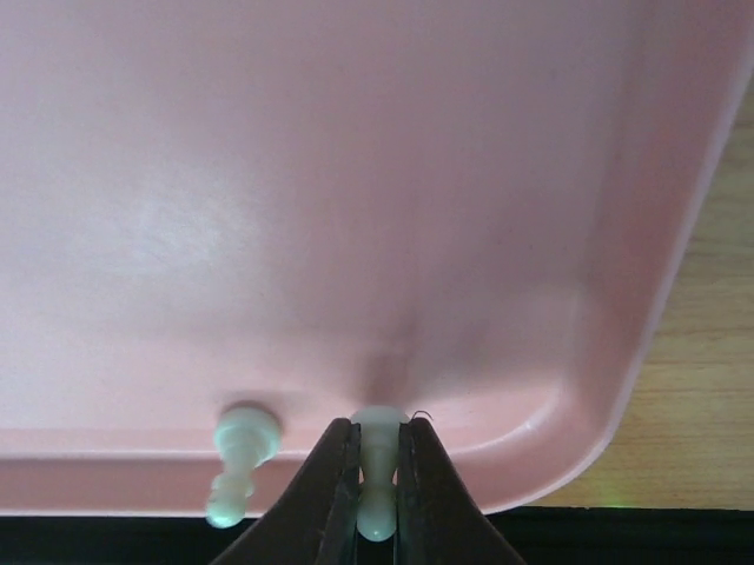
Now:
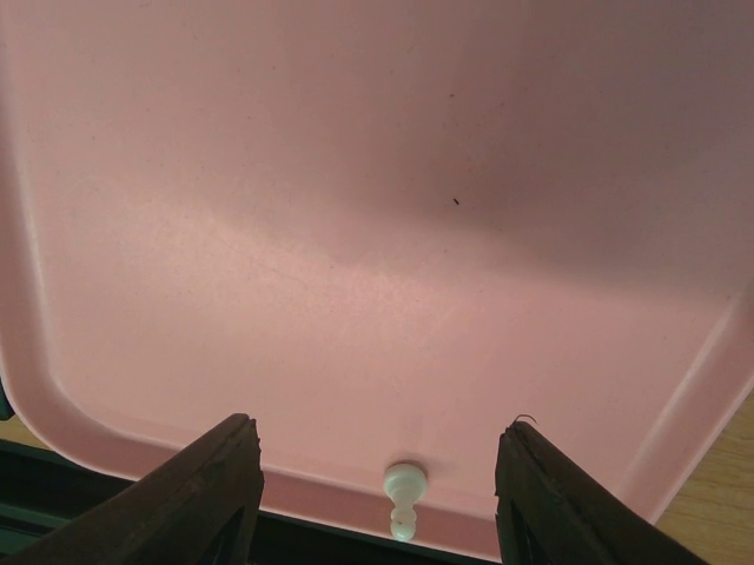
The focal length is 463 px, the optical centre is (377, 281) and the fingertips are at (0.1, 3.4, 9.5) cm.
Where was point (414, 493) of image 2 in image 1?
[255, 451]
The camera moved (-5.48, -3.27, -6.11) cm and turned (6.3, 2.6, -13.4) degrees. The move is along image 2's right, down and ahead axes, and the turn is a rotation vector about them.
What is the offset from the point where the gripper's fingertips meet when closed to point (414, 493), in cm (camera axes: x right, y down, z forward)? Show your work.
Same point in image 1: (255, 451)
Lens distortion: small
Corrected for the turn = (255, 451) rotated by (-6.3, -2.6, 13.4) degrees = (182, 476)
Shift in x = 182 - 414 = -232 px
Pixels from centre = 182 - 377 = -195 px
Depth = (focal length * move right - pixels from centre * move ahead) / shift = (463 * (-5.48) - (-195) * (-6.11)) / (-232) = (-2537.24 - 1191.45) / (-232) = -3728.69 / (-232) = 16.1 cm
Right of the camera = (x - centre x) * depth / focal length = (414 - 377) * 16.1 / 463 = 1.3 cm
Down from the camera = (y - centre y) * depth / focal length = (493 - 281) * 16.1 / 463 = 7.4 cm
From the fingertips = (right, down, depth) - fingertips = (1.3, 7.4, 16.1) - (0.1, 3.4, 9.5) = (1.2, 4.0, 6.6) cm
Would the fingertips close on that exact spot? no
